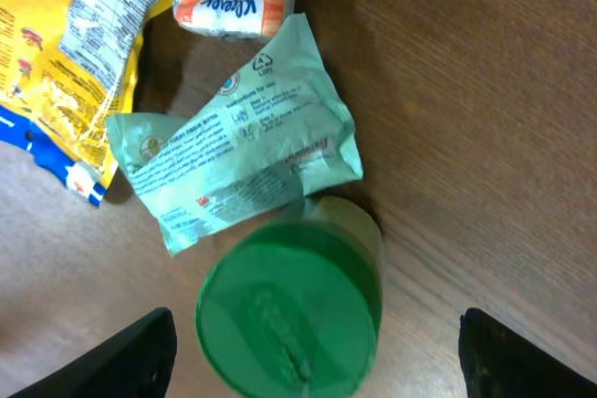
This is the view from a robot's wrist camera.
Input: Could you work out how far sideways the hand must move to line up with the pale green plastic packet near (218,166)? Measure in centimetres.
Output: 4.2 centimetres to the left
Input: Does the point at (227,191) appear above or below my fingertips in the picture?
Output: above
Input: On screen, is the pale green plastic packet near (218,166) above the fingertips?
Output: yes
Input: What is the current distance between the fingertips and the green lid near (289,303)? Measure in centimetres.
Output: 2.7 centimetres
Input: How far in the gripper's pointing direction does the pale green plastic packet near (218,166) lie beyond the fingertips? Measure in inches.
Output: 3.1 inches
